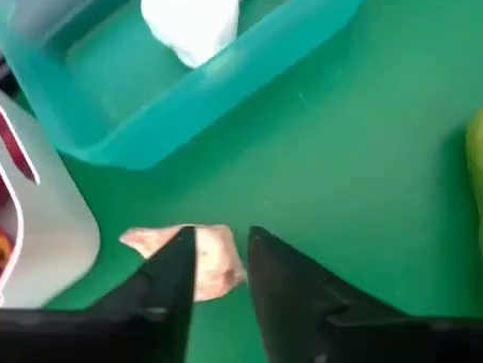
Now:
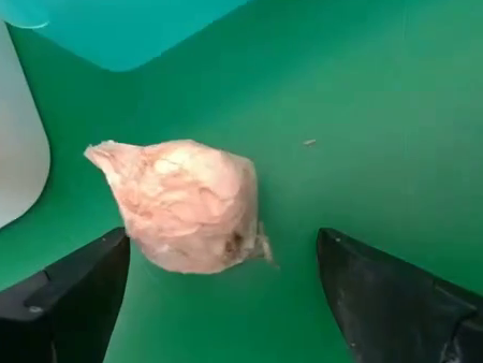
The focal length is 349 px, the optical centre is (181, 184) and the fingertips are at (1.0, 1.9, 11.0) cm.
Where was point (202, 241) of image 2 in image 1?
[209, 279]
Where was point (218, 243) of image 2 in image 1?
[219, 278]
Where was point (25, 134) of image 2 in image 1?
[88, 226]
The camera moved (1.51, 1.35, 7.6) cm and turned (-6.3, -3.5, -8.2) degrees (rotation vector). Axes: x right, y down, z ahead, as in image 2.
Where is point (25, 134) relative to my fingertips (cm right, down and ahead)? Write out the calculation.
Same point in image 1: (88, 226)
Lens distortion: small
Corrected for the turn = (88, 226) rotated by (6.3, 3.5, 8.2) degrees = (109, 175)
Shift in x = 109 - 25 = 84 px
Pixels from centre = 109 - 181 = -72 px
Depth = (focal length * move right - pixels from centre * move ahead) / shift = (349 * 1.51 - (-72) * 7.6) / 84 = (526.99 - (-547.2)) / 84 = 1074.19 / 84 = 12.8 cm
Right of the camera = (x - centre x) * depth / focal length = (25 - 181) * 12.8 / 349 = -5.7 cm
Down from the camera = (y - centre y) * depth / focal length = (134 - 184) * 12.8 / 349 = -1.8 cm
From the fingertips = (right, down, depth) - fingertips = (-5.7, -1.8, 12.8) - (1.0, 1.9, 11.0) = (-6.7, -3.7, 1.8) cm
Between the fingers? no
